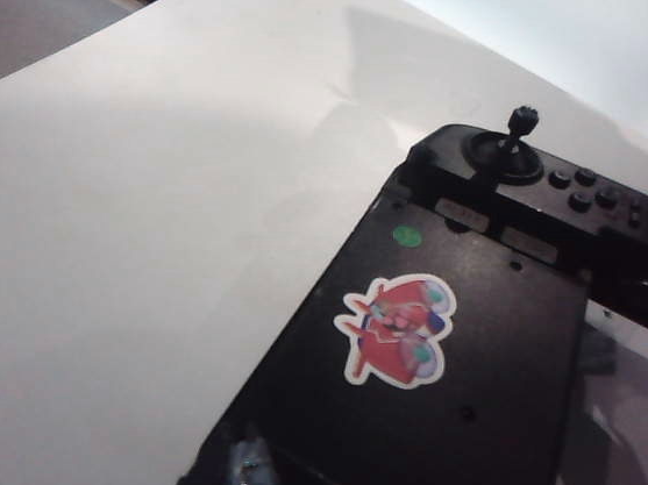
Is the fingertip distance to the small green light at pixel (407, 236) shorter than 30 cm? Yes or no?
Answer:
Yes.
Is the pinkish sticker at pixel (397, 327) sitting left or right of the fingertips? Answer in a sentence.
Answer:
In this image, the pinkish sticker at pixel (397, 327) sits on the gripper's right.
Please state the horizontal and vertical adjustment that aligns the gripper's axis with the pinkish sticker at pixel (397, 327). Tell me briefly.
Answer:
Move 4.3 cm to the right and 2.5 cm down.
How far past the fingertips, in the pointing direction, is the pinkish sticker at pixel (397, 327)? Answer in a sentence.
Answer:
Along where the gripper points, the separation between its tips and the pinkish sticker at pixel (397, 327) is 6.4 cm.
